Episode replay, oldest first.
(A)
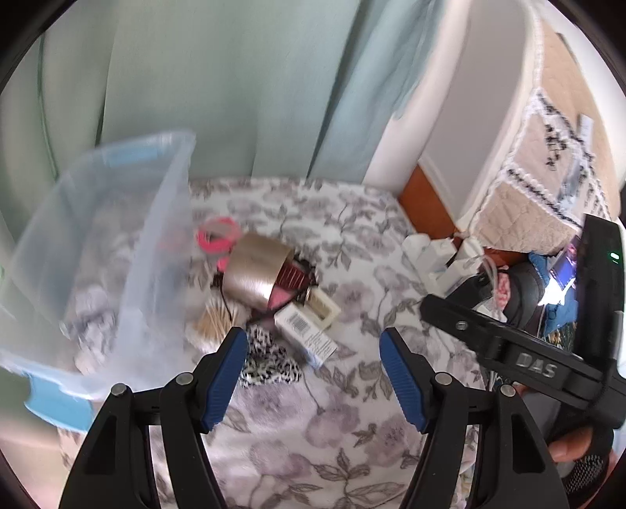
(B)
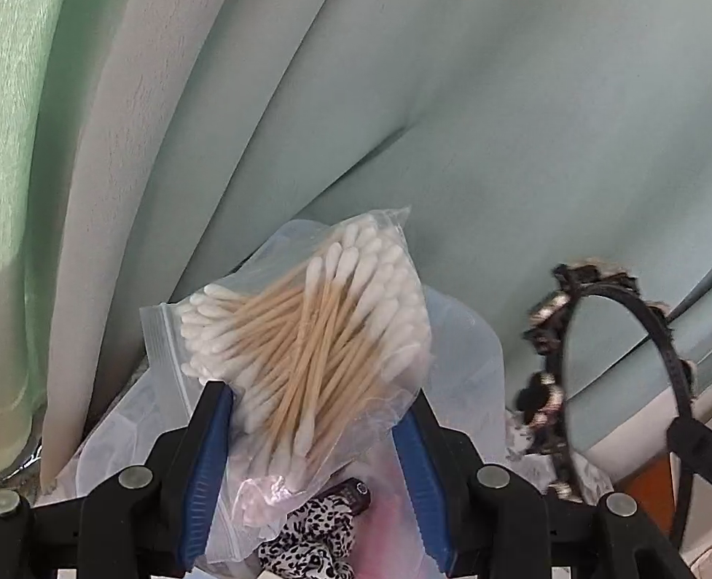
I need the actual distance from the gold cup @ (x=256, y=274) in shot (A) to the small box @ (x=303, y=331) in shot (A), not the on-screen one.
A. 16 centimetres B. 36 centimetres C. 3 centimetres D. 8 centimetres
D.
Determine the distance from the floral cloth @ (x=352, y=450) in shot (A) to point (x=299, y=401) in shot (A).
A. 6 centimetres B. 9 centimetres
B.
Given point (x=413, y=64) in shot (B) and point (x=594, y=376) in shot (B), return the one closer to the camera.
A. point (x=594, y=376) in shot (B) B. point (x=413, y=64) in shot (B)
B.
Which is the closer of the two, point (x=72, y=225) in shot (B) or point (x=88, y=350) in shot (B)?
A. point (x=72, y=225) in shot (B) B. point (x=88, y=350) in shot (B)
A.
